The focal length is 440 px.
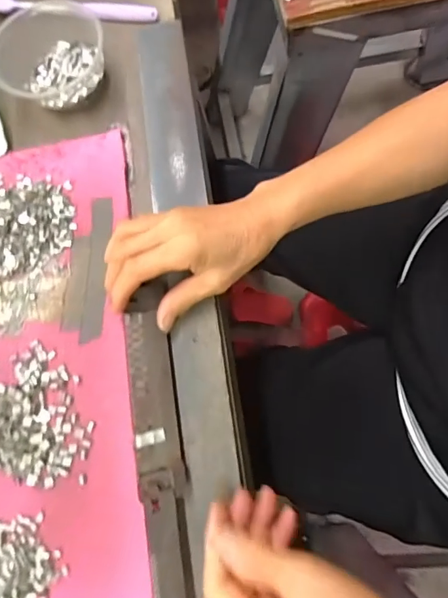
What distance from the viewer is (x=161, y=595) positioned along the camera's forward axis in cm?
31.0

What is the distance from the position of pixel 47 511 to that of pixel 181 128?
0.322 m

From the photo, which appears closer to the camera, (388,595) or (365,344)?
(365,344)

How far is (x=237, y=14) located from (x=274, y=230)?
69.8 centimetres

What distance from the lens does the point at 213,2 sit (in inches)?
48.69

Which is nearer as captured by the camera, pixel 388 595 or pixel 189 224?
pixel 189 224

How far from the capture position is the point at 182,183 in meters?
0.383

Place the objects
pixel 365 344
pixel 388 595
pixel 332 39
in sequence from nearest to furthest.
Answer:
1. pixel 332 39
2. pixel 365 344
3. pixel 388 595

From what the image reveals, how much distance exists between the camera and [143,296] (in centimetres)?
35.5

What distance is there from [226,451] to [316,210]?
0.651 ft

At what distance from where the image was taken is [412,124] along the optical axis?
1.070 feet

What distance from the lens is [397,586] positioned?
2.456 ft

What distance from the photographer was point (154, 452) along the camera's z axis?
0.335 meters

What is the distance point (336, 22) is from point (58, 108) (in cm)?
32.5

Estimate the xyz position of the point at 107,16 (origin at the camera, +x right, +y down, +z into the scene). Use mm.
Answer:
(-123, -297, 420)

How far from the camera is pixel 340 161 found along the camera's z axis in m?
0.341

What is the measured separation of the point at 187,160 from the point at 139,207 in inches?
2.42

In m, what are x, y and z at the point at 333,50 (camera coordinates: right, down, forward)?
(0.137, -0.312, 0.500)

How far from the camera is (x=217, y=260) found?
32.4 cm

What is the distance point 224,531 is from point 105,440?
0.109 metres

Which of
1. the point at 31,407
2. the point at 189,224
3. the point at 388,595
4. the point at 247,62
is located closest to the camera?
the point at 189,224

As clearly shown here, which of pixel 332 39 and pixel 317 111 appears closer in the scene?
pixel 332 39

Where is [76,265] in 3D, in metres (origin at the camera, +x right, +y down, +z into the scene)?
(-0.124, -0.032, 0.374)
